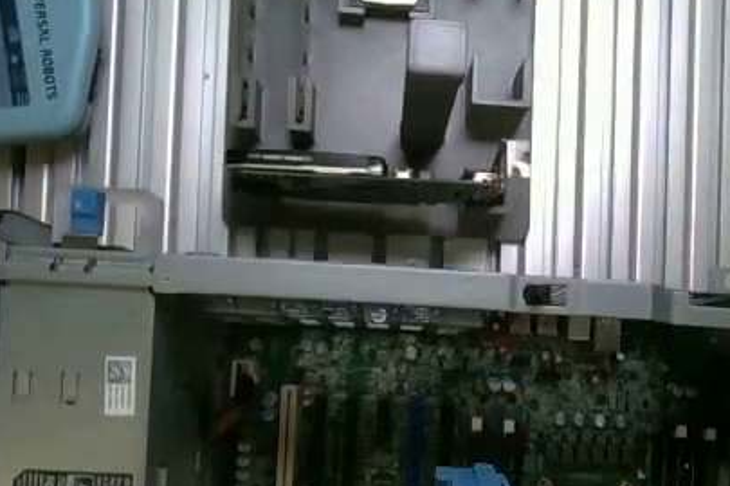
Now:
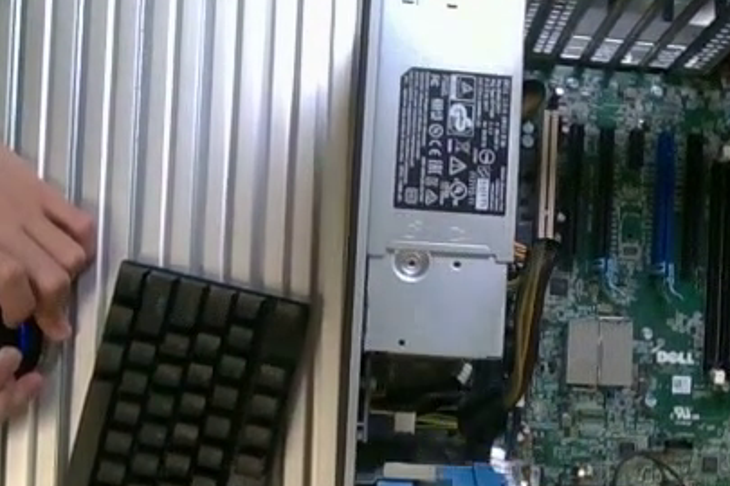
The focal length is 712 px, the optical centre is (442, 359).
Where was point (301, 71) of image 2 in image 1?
hidden
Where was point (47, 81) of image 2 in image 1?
out of view
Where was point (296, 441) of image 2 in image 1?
out of view
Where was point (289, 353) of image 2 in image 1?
out of view
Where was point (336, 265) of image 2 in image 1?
out of view
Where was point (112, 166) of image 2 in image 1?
out of view
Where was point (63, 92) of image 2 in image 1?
out of view
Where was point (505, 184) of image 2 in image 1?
out of view
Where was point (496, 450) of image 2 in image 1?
out of view
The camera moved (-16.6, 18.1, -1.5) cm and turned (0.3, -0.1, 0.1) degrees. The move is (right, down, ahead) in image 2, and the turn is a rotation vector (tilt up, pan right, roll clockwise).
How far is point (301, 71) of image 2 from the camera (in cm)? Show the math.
Match in image 1: hidden, so can't triangulate
Depth by eye ≈ 48.1 cm
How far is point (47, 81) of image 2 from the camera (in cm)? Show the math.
Match in image 1: out of view, so can't triangulate
Depth by eye ≈ 47.4 cm
